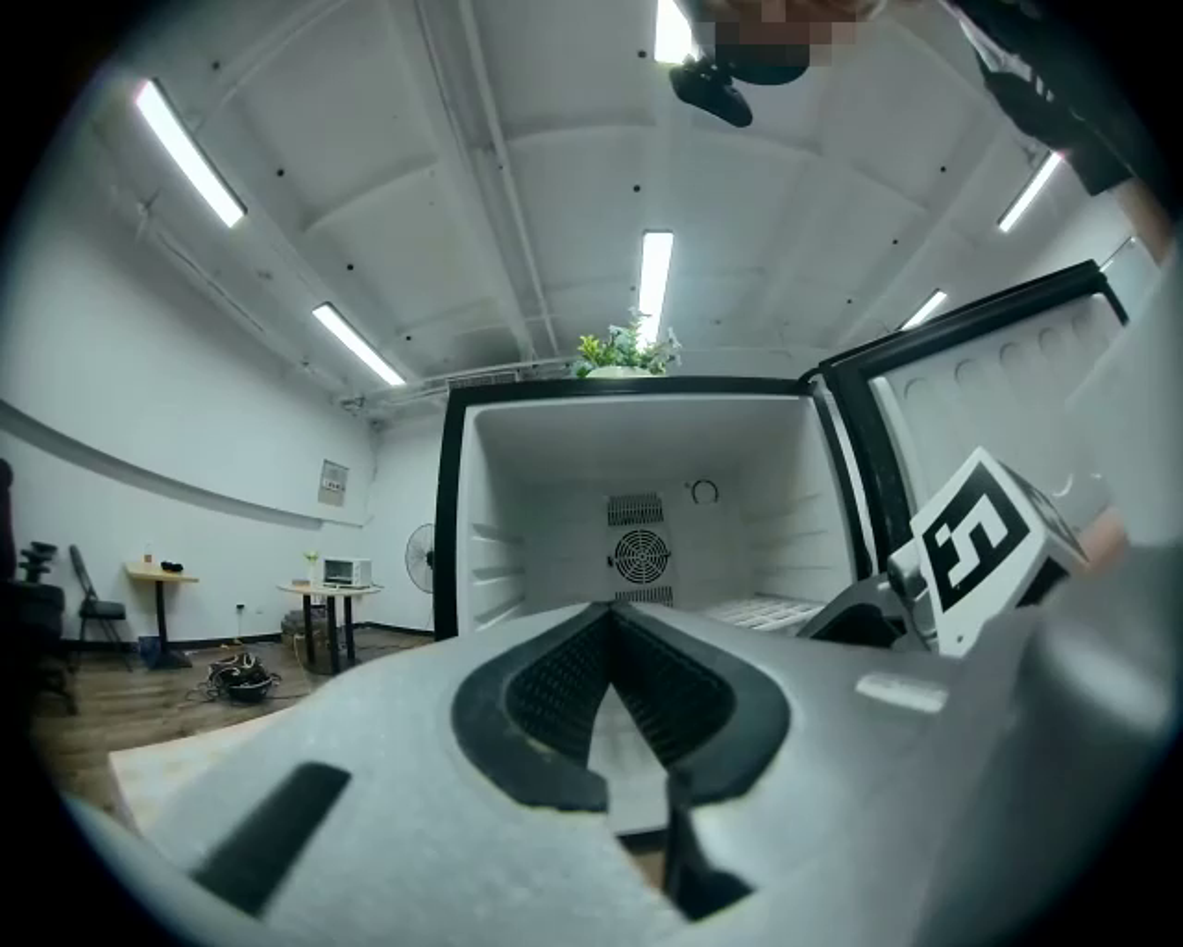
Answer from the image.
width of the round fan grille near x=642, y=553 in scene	8.3 centimetres.
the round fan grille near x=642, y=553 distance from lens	41.5 centimetres.
